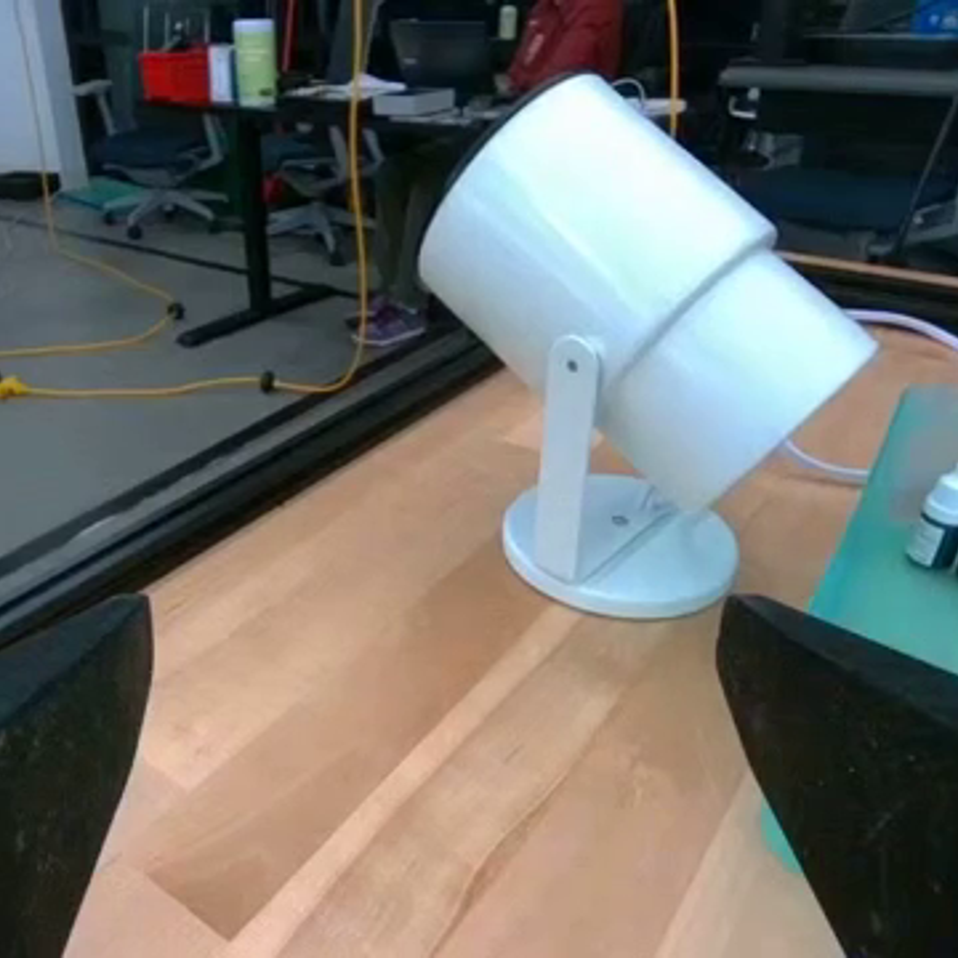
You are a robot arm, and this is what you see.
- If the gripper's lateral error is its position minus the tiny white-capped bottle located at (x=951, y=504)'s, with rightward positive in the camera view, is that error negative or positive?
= negative
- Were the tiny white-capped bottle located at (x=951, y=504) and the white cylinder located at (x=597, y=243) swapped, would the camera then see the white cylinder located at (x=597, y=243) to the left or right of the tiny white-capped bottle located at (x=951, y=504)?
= right
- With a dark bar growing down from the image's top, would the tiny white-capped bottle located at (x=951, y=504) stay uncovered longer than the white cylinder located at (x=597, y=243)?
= yes
